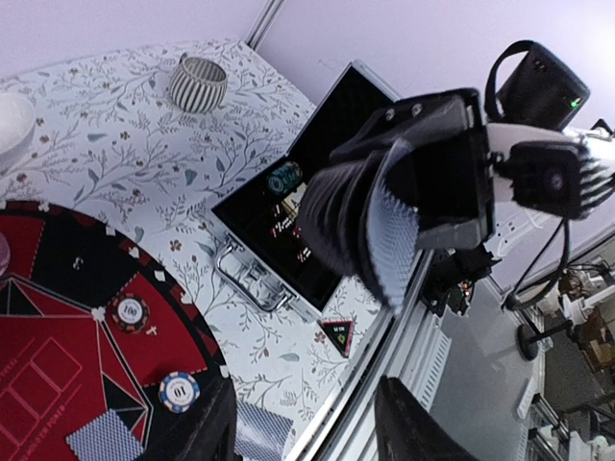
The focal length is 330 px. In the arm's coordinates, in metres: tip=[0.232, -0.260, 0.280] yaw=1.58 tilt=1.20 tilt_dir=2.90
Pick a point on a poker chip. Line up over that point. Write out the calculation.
Poker chip: pixel (178, 393)
Going straight down, the gripper lands at: (165, 421)
Gap right in the image ≈ 0.004 m
Gap up in the image ≈ 0.029 m
Image right, in the arm's axes = (cos(yaw), sin(yaw)) = (cos(1.58), sin(1.58)) = (-0.009, 1.000)
Image up, in the arm's axes = (-sin(yaw), cos(yaw)) = (-1.000, -0.009)
Move = gap right × image right + gap up × image up = 0.004 × (-0.009, 1.000) + 0.029 × (-1.000, -0.009) = (-0.029, 0.004) m
New position = tip + move = (0.232, -0.260) + (-0.029, 0.004) = (0.203, -0.256) m
Length of the move = √((-0.029)² + 0.004²) = 0.029 m
Lined up to begin with (within 0.02 m)? 0.029 ≥ 0.02, so no
